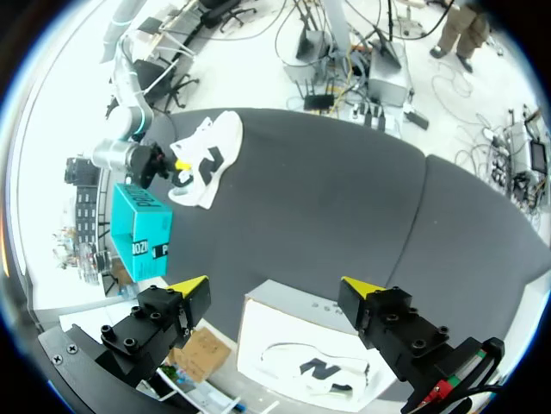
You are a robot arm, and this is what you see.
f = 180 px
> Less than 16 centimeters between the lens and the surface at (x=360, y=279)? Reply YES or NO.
NO
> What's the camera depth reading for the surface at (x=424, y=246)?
The surface at (x=424, y=246) sits about 28.0 centimeters away.
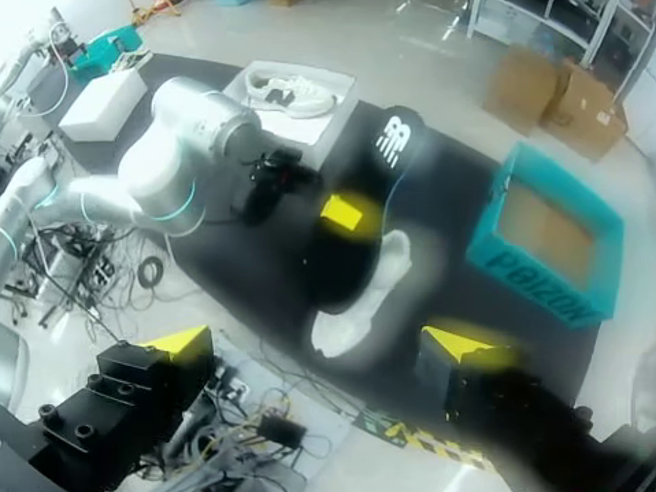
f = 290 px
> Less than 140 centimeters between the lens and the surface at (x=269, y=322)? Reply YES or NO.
YES
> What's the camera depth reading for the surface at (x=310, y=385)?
The surface at (x=310, y=385) sits about 120.2 centimeters away.
